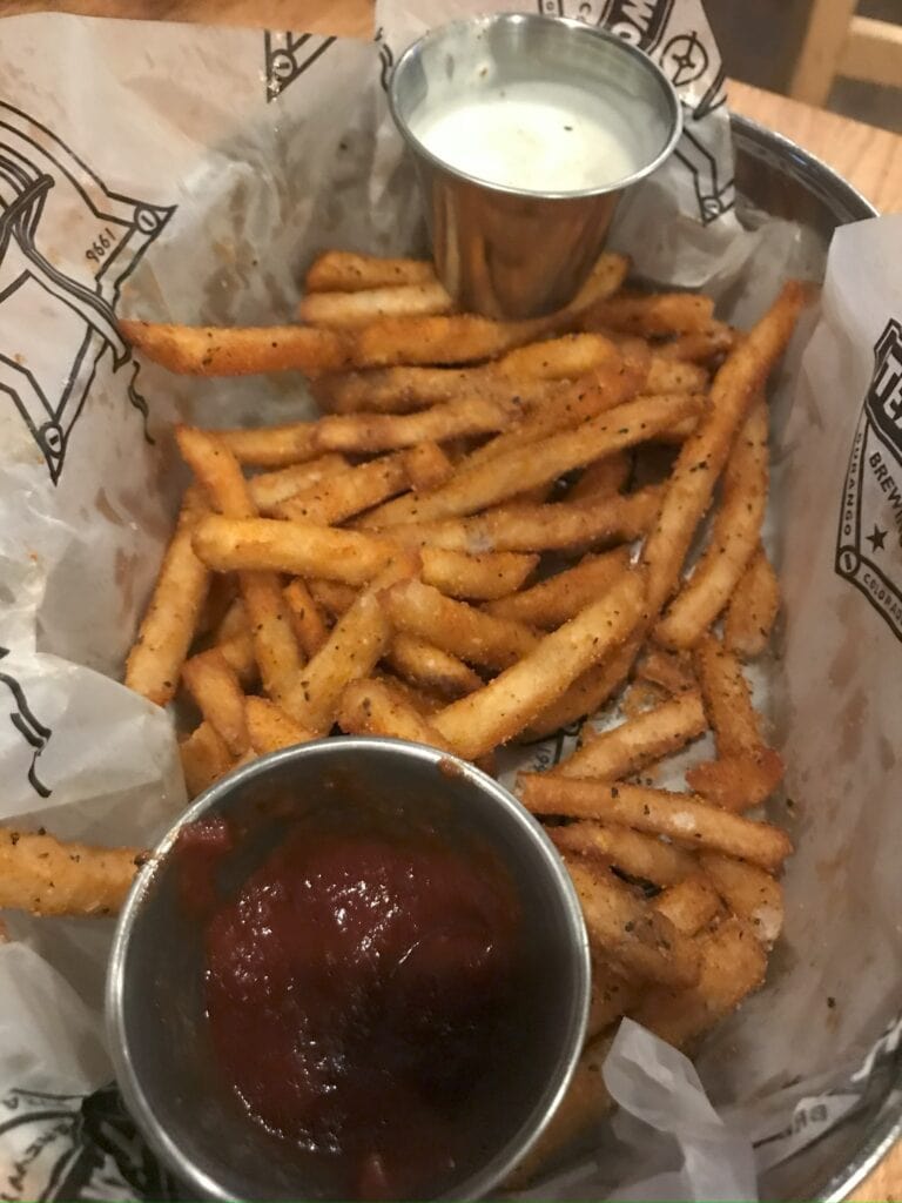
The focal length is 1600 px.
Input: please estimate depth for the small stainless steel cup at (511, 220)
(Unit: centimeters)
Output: 32.0 cm
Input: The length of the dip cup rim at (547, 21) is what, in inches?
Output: 2.4 in
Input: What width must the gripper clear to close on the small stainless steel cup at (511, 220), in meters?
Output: 0.063 m
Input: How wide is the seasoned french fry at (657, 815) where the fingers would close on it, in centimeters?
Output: 0.8 cm
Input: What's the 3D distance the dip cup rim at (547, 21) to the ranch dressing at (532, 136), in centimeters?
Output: 2.5 cm
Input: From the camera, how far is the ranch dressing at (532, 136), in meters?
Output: 0.336 m
